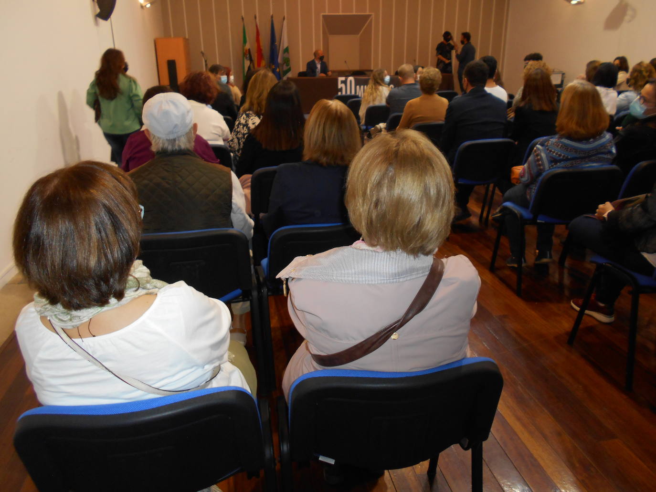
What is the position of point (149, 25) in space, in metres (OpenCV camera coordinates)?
(-3.44, -4.26, 8.96)

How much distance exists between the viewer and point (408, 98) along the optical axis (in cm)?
562

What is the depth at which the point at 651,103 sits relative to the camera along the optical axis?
2.77 metres

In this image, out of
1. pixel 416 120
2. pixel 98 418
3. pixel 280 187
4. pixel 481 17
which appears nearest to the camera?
pixel 98 418

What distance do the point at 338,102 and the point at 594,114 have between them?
5.05 feet

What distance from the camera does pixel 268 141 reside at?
2.83 metres

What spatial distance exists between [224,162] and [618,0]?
779cm

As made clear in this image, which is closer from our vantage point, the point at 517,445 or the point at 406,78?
the point at 517,445

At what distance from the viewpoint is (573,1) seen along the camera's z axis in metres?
8.72

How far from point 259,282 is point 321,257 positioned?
3.13 ft

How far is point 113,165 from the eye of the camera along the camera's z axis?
1.02 metres

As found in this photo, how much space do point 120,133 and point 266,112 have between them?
2780 millimetres

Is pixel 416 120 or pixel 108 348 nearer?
pixel 108 348

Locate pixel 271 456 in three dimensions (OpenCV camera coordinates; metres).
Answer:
(-0.14, 0.52, 1.15)

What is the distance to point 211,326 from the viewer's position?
103cm

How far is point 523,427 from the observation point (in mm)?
1883

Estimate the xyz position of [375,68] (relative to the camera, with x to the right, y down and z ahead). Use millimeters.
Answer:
(1143, -4330, 11289)

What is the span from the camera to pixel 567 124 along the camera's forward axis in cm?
271

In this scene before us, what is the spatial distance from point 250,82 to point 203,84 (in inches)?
18.7

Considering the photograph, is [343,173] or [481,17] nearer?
[343,173]

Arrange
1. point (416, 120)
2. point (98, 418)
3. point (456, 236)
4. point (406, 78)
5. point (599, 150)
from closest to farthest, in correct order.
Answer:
1. point (98, 418)
2. point (599, 150)
3. point (456, 236)
4. point (416, 120)
5. point (406, 78)

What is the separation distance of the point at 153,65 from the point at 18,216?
9231mm

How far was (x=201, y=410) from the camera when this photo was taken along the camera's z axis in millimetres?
906
